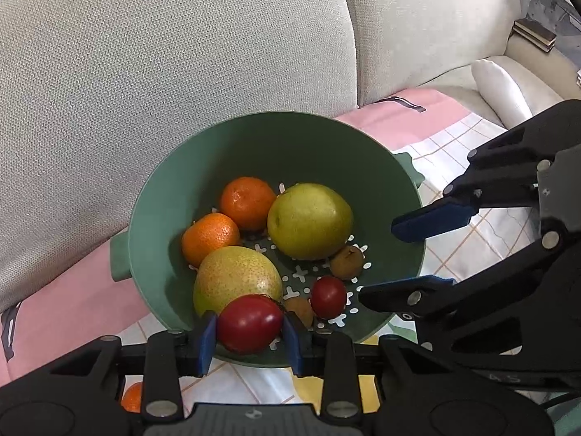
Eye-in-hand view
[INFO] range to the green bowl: 264 millimetres.
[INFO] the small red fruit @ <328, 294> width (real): 26 millimetres.
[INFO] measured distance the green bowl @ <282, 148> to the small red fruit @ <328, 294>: 134 millimetres.
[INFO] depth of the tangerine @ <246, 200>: 250 millimetres.
